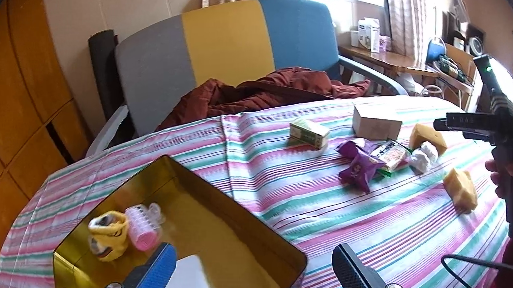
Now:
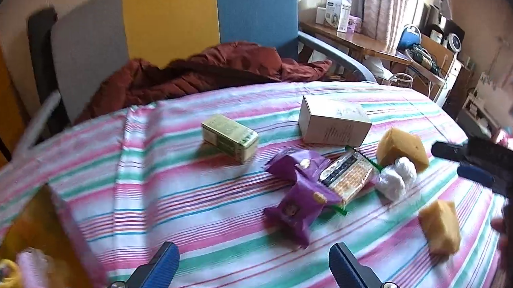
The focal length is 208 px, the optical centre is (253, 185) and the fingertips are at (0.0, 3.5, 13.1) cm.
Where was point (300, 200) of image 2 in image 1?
[361, 162]
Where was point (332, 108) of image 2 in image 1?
[375, 114]
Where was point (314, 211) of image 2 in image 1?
[371, 168]
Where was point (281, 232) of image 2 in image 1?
[351, 185]
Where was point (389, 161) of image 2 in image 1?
[417, 145]
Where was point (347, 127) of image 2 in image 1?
[386, 125]
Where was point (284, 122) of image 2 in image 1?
[343, 125]
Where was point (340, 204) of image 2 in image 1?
[386, 168]
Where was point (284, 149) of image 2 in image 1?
[346, 139]
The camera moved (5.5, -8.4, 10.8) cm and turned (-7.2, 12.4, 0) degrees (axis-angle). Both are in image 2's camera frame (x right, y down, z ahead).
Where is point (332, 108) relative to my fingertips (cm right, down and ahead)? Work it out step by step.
In image 1: (375, 114)
Lens distortion: too large to triangulate
Estimated depth ≈ 26.3 cm
Right of the camera ≈ 11.2 cm
Down from the camera ≈ -10.8 cm
Offset = (right, down, depth) − fingertips = (11.2, -10.8, 26.3) − (0.0, 3.5, 13.1) = (11.2, -14.3, 13.2) cm
Would closing now pinch that exact spot? no
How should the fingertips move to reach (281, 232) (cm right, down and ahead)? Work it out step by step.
In image 1: (351, 185)
Lens distortion: small
Corrected for the turn = (351, 185) rotated by (7.2, -12.4, 0) degrees = (301, 160)
Parallax in y = 160 − 232 = -72 px
Pixels from centre = 160 − 185 = -25 px
Depth = (focal length × move down − pixels from centre × move ahead) / parallax = (208 × (-8.4) − (-25) × 10.8) / (-72) = (-1747.2 − (-270)) / (-72) = -1477.2 / (-72) = 20.5 cm
Right of the camera = (x − centre x) × depth / focal length = (281 − 253) × 20.5 / 208 = 2.8 cm
Down from the camera = (y − centre y) × depth / focal length = (232 − 185) × 20.5 / 208 = 4.6 cm
Offset = (right, down, depth) − fingertips = (2.8, 4.6, 20.5) − (0.0, 3.5, 13.1) = (2.8, 1.1, 7.4) cm
Would closing now pinch that exact spot? no
